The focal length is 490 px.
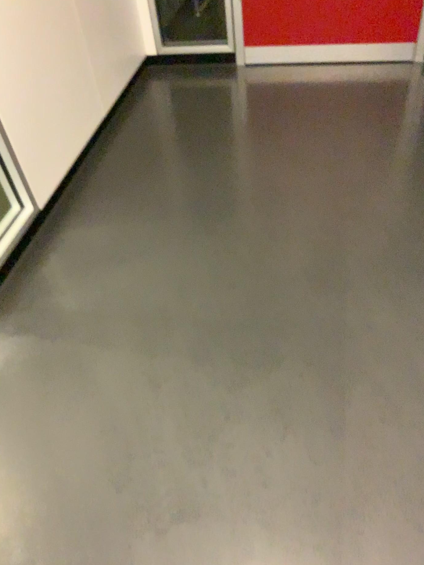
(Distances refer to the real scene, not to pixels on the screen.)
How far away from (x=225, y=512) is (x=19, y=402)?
2.19 ft

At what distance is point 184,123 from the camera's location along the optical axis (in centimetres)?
247

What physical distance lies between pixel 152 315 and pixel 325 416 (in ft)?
2.06

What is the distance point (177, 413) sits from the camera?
1.34 metres

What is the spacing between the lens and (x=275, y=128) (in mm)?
2346

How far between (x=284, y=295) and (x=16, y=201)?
107cm

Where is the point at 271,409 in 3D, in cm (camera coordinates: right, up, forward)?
(16, -34, 133)

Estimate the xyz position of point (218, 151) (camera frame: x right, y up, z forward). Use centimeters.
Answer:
(3, 61, 226)

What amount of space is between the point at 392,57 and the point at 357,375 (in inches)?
80.7

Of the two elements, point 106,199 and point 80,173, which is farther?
point 80,173

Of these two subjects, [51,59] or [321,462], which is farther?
[51,59]

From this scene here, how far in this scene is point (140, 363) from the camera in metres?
1.47

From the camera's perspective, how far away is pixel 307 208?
1.90 metres

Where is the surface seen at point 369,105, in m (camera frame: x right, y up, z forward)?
(0.78, 0.88, 2.42)

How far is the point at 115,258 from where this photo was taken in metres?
1.80

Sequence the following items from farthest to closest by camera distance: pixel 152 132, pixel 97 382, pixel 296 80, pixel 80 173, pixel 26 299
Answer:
pixel 296 80, pixel 152 132, pixel 80 173, pixel 26 299, pixel 97 382

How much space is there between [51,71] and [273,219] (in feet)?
3.54

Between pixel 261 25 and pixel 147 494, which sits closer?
pixel 147 494

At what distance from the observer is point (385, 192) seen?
1921 mm

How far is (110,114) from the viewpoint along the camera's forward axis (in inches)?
101

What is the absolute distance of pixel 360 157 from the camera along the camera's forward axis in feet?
6.89

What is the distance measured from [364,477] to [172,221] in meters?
1.14

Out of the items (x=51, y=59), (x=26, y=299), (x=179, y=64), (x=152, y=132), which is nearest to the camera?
(x=26, y=299)
